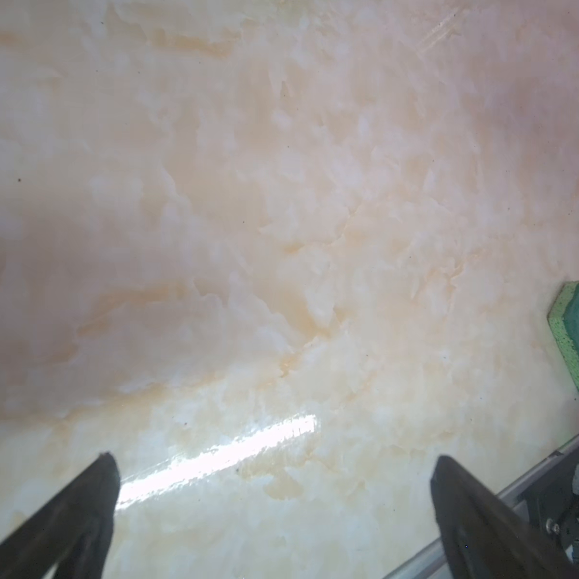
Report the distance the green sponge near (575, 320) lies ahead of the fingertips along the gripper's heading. Roughly 25.7 cm
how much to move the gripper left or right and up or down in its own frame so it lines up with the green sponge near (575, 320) Right 35.0 cm, down 11.4 cm
